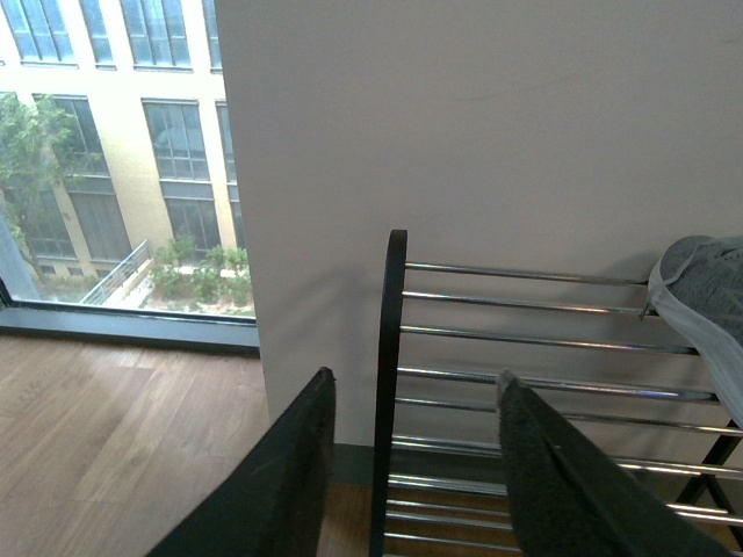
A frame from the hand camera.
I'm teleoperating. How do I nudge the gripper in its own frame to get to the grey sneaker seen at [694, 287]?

Right by 11 inches, down by 5 inches and forward by 11 inches.

